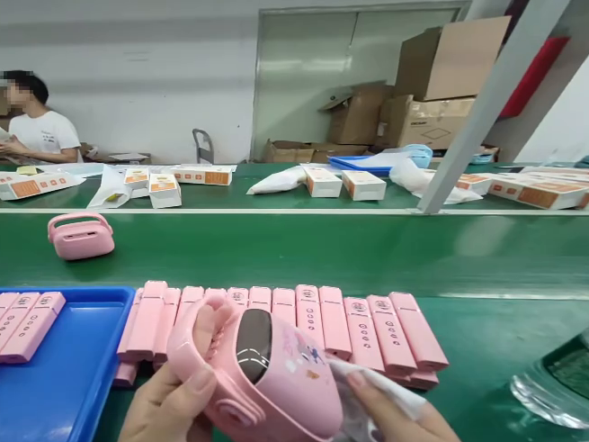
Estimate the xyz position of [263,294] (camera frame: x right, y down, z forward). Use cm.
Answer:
(-4.4, 13.6, 38.9)

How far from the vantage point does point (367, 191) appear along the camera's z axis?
3.252ft

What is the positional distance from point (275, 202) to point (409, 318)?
678 millimetres

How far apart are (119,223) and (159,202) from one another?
0.485 ft

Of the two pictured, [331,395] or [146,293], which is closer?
[331,395]

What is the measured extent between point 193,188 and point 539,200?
1091mm

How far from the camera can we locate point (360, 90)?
2.91 metres

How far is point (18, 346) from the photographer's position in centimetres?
24.0

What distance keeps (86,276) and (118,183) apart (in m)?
0.45

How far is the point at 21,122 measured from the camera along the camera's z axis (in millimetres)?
1318

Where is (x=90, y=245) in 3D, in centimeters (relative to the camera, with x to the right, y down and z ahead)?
(-39.4, 6.2, 46.3)

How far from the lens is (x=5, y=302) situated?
0.29 m

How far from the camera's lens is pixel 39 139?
1400mm

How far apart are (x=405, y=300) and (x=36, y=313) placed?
498 mm

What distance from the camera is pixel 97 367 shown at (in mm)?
246

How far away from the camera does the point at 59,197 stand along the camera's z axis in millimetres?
863

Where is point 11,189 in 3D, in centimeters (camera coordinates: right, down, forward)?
(-89.0, -14.4, 69.4)

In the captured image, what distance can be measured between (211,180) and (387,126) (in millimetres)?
2537

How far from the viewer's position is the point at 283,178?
99.7cm
